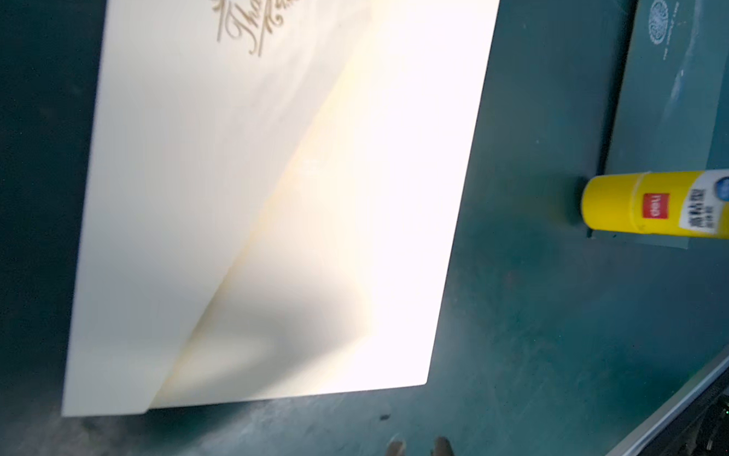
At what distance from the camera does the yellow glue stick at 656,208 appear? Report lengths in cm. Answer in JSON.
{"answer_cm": 13.9}

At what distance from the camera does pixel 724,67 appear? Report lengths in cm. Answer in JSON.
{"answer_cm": 20.6}

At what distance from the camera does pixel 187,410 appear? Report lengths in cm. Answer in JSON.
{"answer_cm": 11.4}

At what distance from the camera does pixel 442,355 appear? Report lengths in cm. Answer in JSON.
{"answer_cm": 14.8}

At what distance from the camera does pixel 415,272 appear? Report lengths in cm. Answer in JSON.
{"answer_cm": 13.7}

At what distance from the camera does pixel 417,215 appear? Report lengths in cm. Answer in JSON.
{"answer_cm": 13.3}

